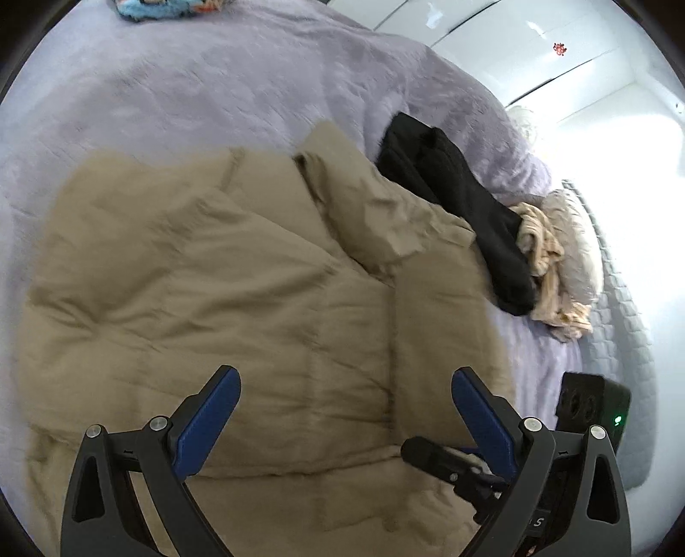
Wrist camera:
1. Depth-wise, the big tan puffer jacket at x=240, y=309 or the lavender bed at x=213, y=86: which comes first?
The big tan puffer jacket
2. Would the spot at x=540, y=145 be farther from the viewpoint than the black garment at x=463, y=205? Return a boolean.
True
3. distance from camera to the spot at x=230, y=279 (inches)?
5.8 inches
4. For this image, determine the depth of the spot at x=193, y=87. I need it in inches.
7.7 inches
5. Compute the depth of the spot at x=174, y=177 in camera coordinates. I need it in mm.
129 millimetres
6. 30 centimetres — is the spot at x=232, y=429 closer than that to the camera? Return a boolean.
True
